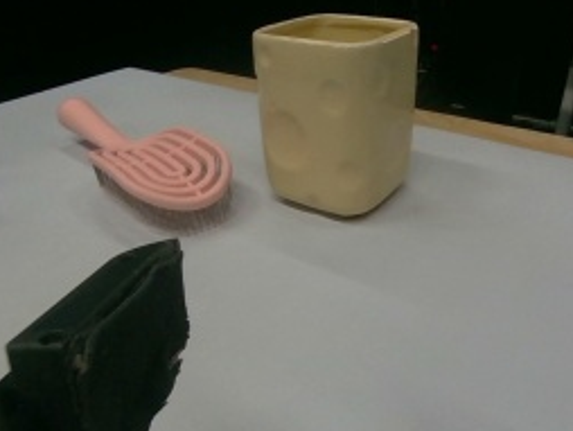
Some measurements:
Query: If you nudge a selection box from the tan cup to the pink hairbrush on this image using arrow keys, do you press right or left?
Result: left
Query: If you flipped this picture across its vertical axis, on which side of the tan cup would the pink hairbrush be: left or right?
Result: right
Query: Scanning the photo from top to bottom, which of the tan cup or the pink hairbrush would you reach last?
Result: the pink hairbrush
